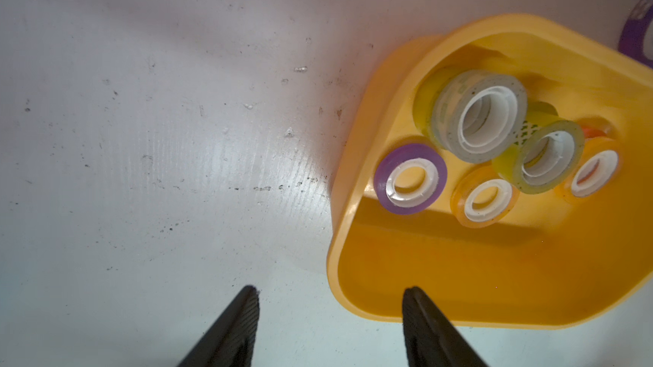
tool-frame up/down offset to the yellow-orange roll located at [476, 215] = Down: 4.8 cm.
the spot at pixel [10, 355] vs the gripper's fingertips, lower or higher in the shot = Lower.
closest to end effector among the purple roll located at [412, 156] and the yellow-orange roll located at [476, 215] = The purple roll.
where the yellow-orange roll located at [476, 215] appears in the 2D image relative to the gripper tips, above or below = Above.
